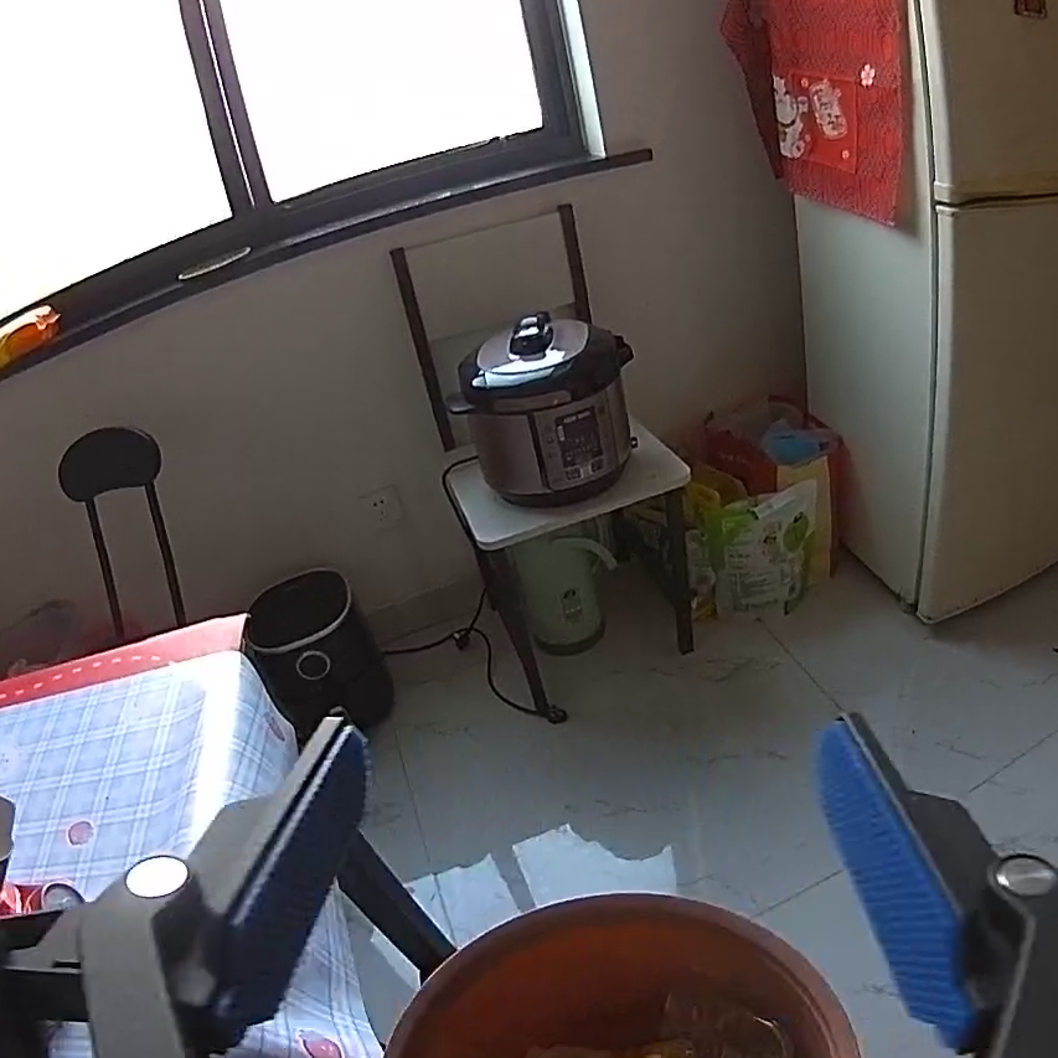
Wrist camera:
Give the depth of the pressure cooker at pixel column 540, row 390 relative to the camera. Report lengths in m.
~1.178m
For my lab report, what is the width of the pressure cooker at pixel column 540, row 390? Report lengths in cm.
~29.0cm
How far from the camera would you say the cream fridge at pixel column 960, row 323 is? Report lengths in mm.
~1108mm
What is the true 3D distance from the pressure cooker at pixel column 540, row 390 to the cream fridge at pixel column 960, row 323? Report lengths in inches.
~27.3in
